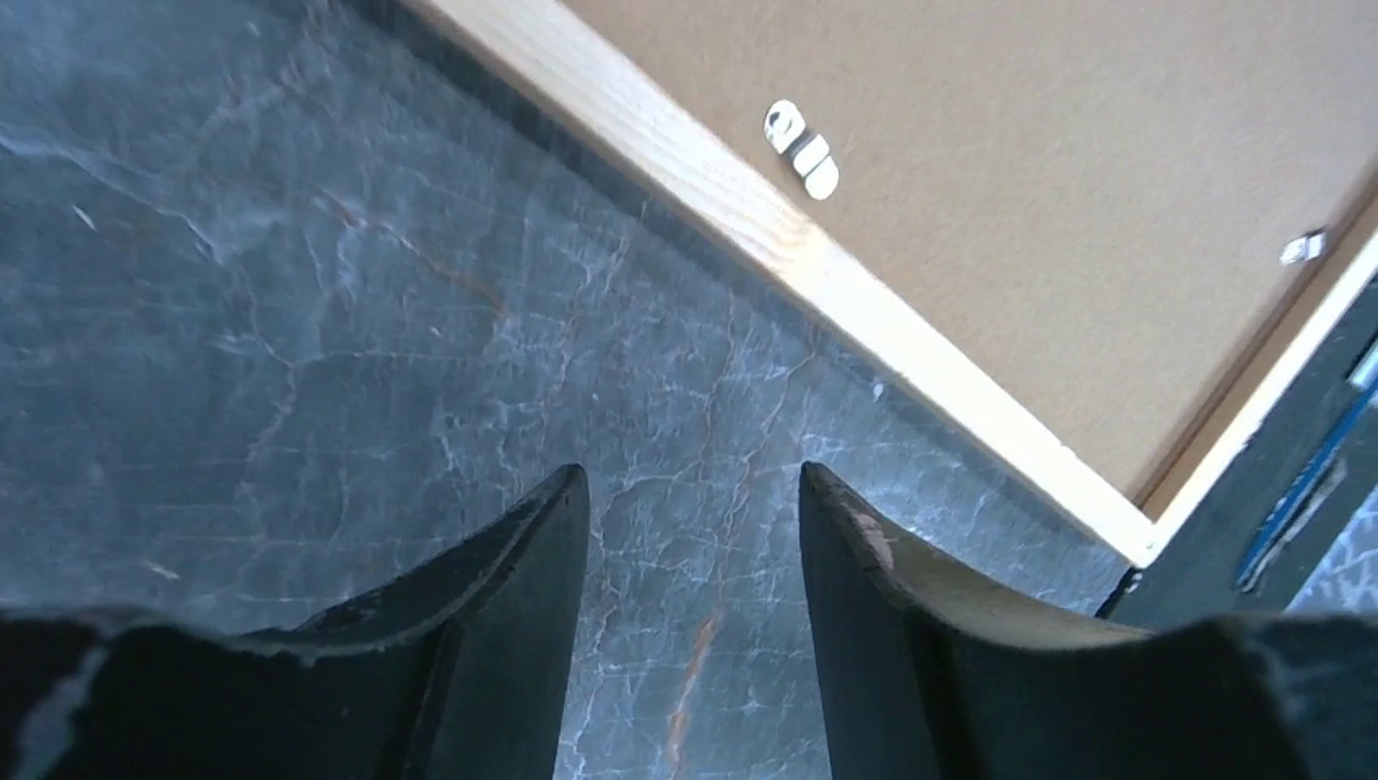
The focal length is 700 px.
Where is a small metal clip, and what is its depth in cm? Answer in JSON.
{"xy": [797, 145], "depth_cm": 15.5}
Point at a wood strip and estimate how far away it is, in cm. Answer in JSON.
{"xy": [528, 36], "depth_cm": 12.0}
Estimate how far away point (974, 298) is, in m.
0.189
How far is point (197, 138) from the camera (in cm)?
12.3
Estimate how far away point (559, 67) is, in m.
0.123
